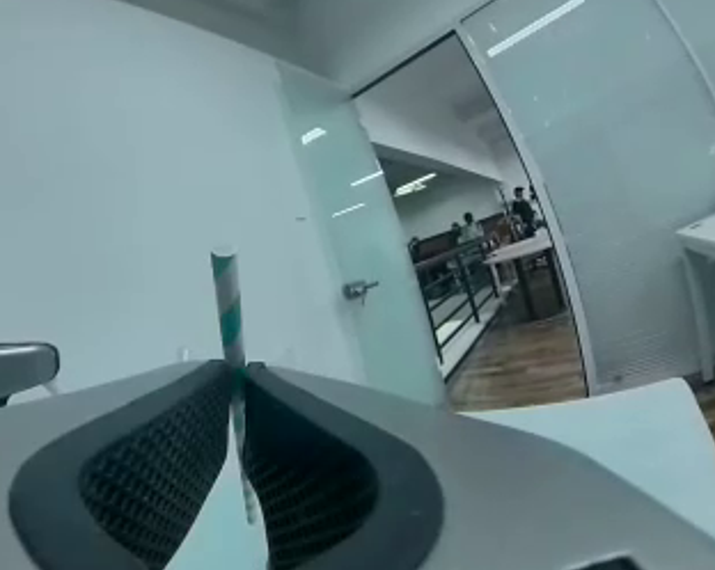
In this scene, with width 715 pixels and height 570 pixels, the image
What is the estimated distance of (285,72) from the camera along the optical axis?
1.689m

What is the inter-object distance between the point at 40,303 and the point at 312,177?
1354 millimetres

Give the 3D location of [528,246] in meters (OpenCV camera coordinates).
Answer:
(1.899, -0.356, 3.949)

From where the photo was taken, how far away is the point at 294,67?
1.786m

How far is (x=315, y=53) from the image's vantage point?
2.325 m

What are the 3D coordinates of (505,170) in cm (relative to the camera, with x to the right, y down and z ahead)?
(199.5, -138.7, 450.9)

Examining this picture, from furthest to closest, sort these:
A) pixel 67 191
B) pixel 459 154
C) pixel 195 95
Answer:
pixel 459 154 → pixel 195 95 → pixel 67 191

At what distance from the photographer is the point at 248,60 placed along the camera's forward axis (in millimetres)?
1564

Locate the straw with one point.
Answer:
(228, 310)

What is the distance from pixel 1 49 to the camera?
54.2 centimetres

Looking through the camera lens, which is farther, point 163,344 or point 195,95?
point 195,95

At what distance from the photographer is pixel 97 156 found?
2.795 feet

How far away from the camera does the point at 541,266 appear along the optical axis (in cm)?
485.8

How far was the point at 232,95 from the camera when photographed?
1417mm

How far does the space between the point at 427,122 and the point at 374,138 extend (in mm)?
1007

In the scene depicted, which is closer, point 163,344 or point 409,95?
point 163,344

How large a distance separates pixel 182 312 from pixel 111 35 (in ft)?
3.826

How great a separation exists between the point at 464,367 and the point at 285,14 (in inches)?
130.55
